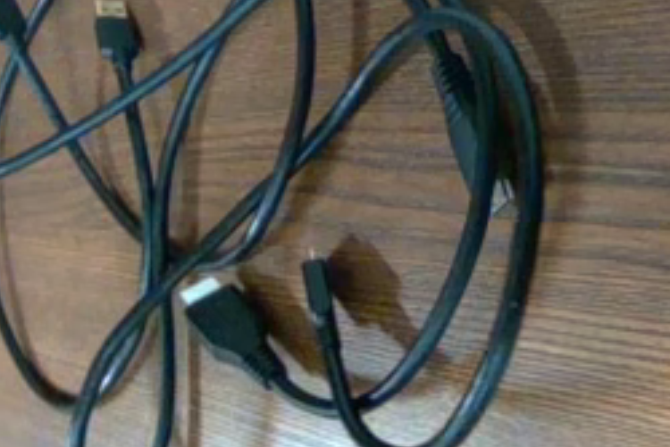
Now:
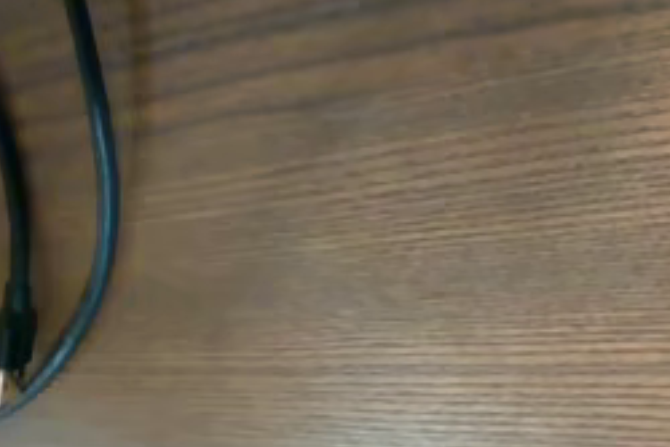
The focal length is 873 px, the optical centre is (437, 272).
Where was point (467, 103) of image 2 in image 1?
out of view
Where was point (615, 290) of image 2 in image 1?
out of view
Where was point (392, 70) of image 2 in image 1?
out of view
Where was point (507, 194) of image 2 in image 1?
out of view
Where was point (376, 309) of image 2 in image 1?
out of view
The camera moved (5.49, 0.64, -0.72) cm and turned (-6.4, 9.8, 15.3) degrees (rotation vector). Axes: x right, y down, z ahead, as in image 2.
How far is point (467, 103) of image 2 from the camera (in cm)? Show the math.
In image 1: out of view, so can't triangulate
Depth by eye ≈ 19.0 cm
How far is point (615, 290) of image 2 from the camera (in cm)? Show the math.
In image 1: out of view, so can't triangulate
Depth by eye ≈ 18.2 cm
